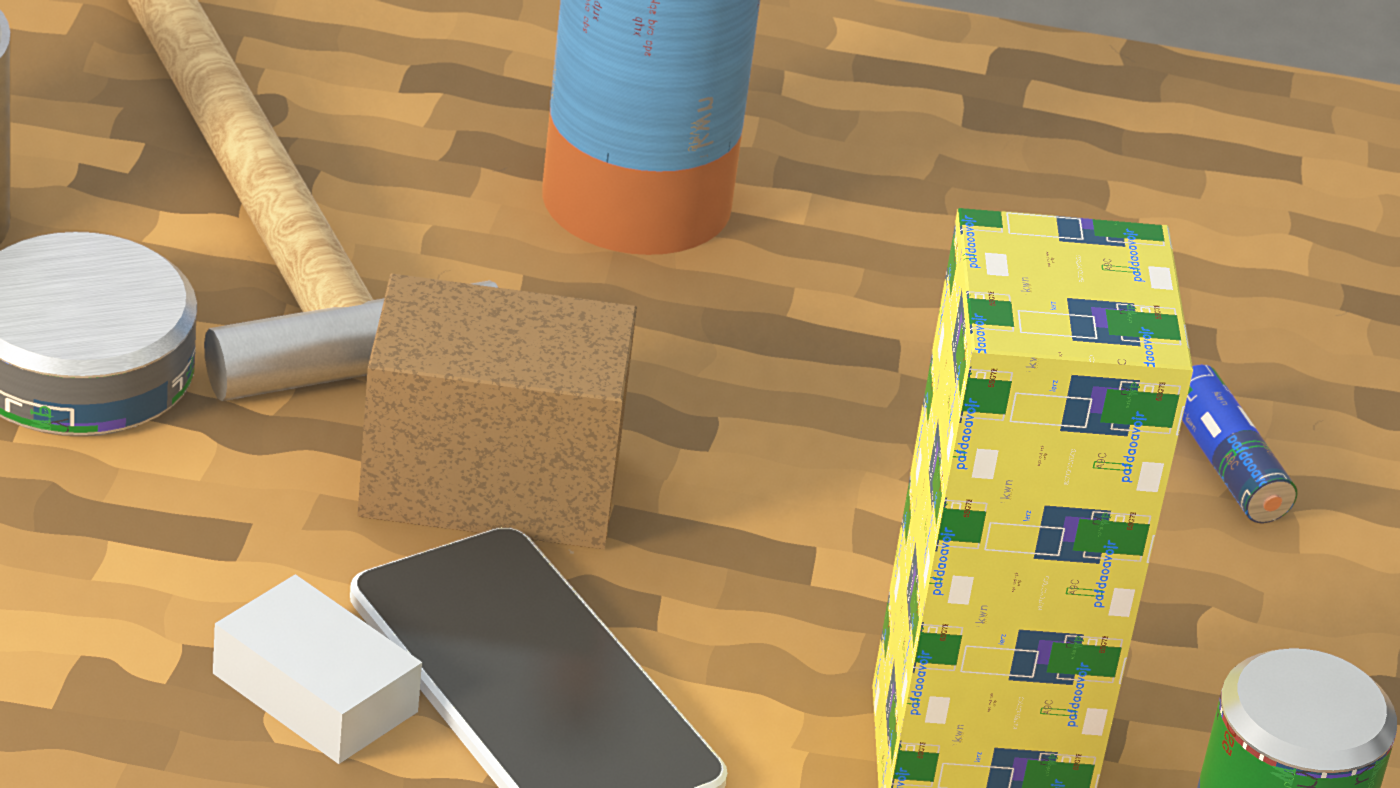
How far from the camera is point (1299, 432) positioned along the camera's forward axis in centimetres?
151.3

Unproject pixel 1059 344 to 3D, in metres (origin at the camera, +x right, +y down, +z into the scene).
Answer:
(0.108, -0.015, 1.196)

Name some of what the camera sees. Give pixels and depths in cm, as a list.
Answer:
- box [1030,502]: 122.6 cm
- can [92,334]: 142.5 cm

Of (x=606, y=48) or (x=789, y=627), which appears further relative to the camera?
(x=606, y=48)

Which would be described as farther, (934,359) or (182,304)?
(182,304)

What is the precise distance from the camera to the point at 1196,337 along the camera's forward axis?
1.554 metres

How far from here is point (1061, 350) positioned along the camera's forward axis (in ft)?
3.918

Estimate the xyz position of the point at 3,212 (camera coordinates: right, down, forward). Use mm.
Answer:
(-265, -69, 1513)

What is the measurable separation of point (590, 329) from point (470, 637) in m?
0.121

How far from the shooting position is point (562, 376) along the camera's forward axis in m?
1.380

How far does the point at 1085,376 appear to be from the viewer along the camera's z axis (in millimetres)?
1196

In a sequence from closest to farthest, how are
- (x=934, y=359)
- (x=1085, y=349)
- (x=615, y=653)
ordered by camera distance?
(x=1085, y=349) → (x=934, y=359) → (x=615, y=653)

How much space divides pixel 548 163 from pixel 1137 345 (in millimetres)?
420

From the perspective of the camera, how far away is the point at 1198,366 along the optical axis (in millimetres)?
1504

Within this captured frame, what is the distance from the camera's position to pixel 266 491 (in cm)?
142.1

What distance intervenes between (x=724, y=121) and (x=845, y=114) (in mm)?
127

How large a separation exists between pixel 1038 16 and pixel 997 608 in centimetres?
228.9

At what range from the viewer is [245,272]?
152.2 cm
